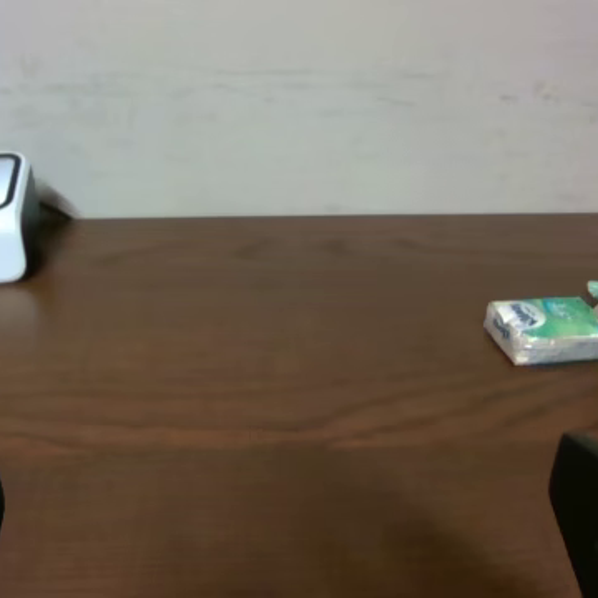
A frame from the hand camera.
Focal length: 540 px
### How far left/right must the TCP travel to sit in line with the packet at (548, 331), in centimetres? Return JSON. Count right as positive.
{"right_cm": 20.1}

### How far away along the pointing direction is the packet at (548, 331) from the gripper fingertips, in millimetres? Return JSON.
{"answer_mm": 269}

